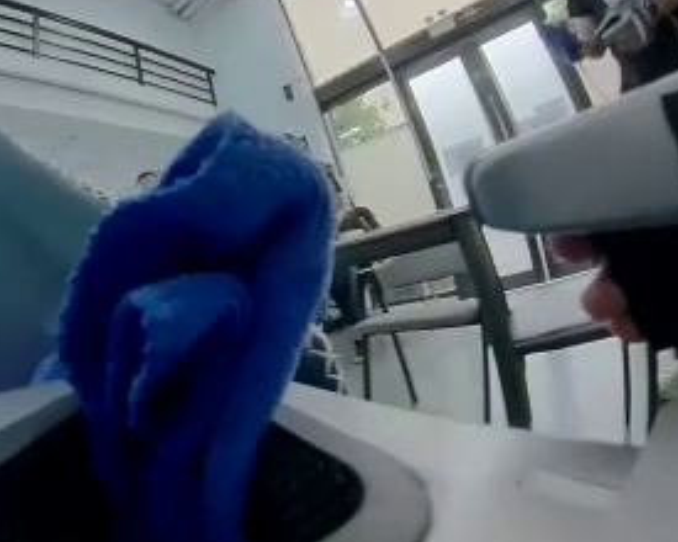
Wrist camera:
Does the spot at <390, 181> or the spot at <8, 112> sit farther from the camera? The spot at <390, 181>.
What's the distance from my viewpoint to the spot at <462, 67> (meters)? 3.80 metres.
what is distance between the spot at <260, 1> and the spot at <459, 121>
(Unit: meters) 3.05 metres.
